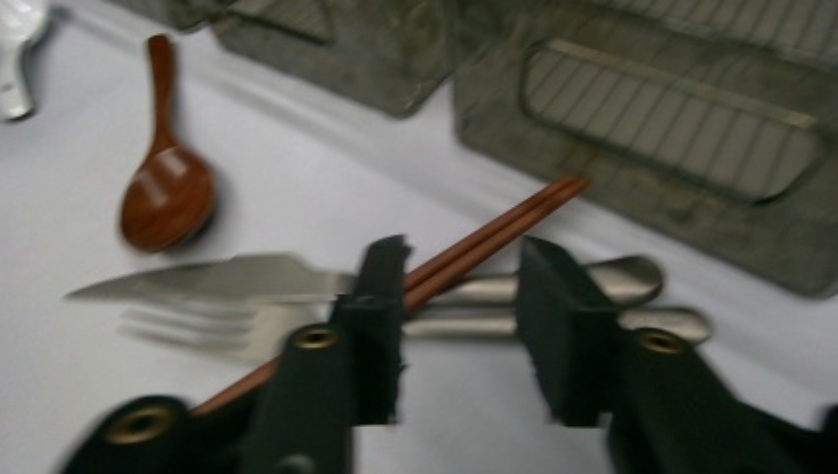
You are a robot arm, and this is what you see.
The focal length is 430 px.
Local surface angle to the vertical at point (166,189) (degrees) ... 81°
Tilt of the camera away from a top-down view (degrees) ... 33°
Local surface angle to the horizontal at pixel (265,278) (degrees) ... 1°
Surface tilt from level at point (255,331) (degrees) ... 5°
